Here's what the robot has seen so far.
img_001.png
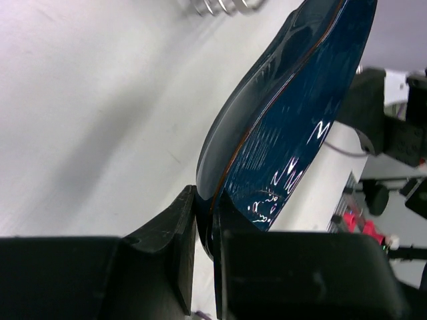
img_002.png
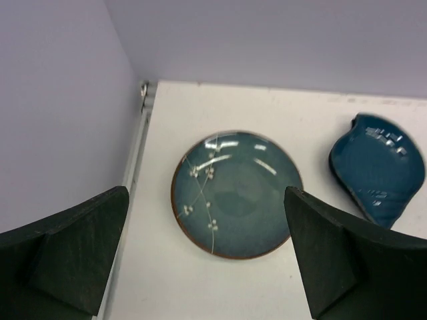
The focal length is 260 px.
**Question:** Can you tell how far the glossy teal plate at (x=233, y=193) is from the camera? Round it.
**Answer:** about 17 inches

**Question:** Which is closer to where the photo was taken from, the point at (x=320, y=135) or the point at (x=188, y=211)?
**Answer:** the point at (x=188, y=211)

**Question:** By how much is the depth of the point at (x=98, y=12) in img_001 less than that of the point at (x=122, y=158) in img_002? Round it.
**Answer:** 8 inches

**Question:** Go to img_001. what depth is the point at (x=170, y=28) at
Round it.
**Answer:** about 14 inches

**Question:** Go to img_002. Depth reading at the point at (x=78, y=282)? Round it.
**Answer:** about 4 inches

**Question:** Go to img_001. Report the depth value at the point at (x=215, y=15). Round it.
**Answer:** about 16 inches

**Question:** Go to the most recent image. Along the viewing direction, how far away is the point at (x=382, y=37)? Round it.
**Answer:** about 17 inches

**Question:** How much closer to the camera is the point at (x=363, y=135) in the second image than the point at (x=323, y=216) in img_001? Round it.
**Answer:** 13 inches

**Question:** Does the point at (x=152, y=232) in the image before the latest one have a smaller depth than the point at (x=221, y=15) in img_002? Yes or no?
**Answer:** yes

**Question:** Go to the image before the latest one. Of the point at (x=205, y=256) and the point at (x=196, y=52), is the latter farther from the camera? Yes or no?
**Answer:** no

